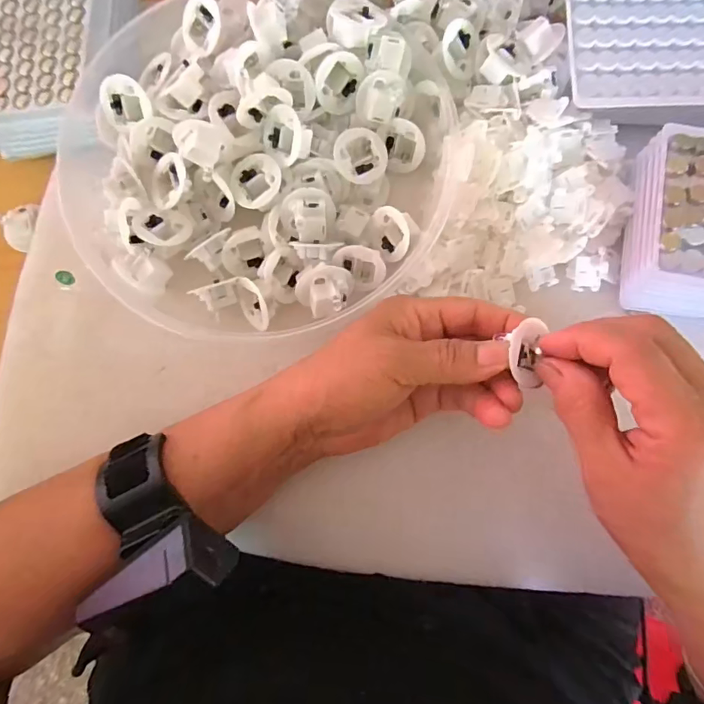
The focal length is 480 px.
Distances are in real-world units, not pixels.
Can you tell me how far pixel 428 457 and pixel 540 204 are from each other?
16.9 cm

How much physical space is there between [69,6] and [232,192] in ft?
0.56

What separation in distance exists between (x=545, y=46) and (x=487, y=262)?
5.48 inches

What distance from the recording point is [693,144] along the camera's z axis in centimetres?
27.5

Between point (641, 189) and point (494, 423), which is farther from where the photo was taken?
point (641, 189)

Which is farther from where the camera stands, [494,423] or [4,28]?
[4,28]

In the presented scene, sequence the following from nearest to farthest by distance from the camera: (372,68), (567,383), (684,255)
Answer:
(567,383) → (684,255) → (372,68)

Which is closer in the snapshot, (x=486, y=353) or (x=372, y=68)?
(x=486, y=353)

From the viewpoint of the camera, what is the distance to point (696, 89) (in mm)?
286

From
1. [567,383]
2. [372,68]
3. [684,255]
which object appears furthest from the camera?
[372,68]

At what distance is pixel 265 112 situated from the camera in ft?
0.95

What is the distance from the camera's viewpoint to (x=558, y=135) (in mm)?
298

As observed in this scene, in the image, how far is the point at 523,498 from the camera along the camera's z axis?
27.3 cm

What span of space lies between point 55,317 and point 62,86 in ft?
0.47

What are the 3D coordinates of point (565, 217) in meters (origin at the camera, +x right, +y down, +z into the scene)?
(0.131, -0.082, 0.299)

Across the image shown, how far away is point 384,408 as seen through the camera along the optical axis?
245 millimetres

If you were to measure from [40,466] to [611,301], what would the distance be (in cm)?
35.9

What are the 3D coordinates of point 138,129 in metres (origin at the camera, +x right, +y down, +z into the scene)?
(-0.126, -0.132, 0.292)

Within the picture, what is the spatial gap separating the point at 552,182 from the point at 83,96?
0.942 feet

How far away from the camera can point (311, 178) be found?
0.960ft

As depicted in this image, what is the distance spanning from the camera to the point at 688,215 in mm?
269

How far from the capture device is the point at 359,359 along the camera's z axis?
0.765ft

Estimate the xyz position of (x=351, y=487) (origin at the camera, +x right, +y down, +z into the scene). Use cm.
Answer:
(0.0, 8.1, 28.8)
